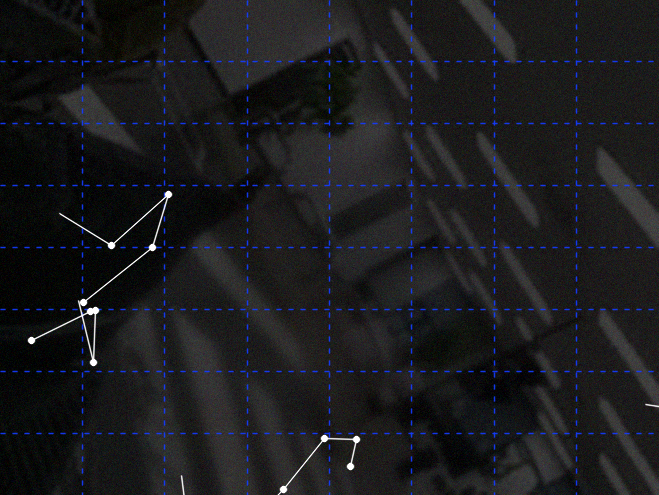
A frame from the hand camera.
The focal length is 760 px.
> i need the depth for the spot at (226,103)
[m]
7.55
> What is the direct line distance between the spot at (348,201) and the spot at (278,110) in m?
1.48
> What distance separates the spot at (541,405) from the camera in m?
8.97
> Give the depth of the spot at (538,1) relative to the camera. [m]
4.86
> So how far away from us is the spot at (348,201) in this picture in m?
8.45
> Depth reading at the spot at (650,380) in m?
6.32
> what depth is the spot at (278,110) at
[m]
7.46
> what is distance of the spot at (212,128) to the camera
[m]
7.34
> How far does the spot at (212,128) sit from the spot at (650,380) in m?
4.55
